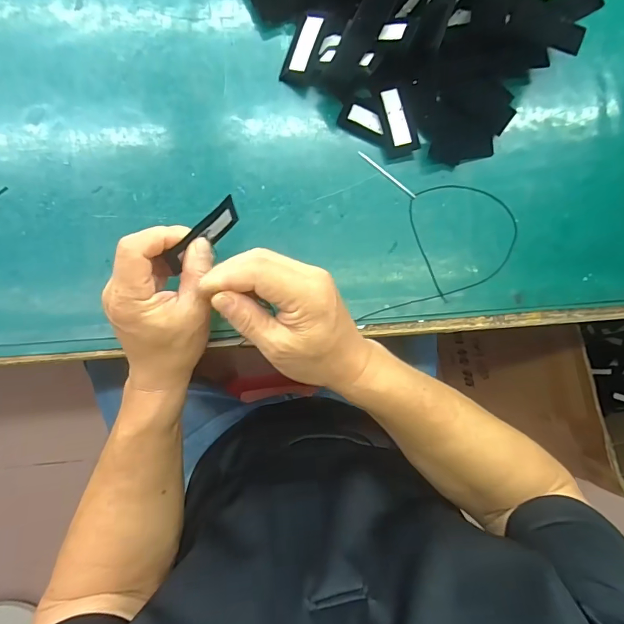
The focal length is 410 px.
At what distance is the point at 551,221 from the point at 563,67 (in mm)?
170

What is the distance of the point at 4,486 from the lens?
3.761 feet

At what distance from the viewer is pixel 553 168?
16.98 inches

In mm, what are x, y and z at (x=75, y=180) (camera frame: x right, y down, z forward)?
(-221, -123, 383)

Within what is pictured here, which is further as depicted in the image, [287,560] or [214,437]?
[214,437]

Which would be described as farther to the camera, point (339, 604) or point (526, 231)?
point (526, 231)

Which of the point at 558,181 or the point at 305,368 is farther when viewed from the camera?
the point at 558,181

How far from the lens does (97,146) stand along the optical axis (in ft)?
1.27

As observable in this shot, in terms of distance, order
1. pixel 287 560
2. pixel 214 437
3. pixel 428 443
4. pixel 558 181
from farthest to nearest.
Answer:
pixel 214 437, pixel 558 181, pixel 428 443, pixel 287 560

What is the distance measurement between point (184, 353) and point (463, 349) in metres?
0.87

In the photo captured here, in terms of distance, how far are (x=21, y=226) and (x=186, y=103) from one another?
0.19 m

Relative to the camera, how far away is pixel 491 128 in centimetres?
42.5

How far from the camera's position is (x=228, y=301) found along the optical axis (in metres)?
0.29

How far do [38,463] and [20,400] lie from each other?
0.19m

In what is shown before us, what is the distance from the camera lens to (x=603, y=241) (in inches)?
16.86

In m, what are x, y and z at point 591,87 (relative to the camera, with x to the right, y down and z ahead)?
(0.304, -0.244, 0.447)

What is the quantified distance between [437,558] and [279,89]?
1.387 feet

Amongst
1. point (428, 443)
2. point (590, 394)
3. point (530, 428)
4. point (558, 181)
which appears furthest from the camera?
point (530, 428)

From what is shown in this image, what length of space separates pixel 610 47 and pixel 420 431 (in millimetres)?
468

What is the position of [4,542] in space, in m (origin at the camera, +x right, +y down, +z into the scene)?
(-0.842, 0.630, 1.124)

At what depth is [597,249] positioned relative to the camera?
1.405 feet

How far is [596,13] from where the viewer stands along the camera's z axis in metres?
0.45

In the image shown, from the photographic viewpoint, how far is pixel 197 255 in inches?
12.51
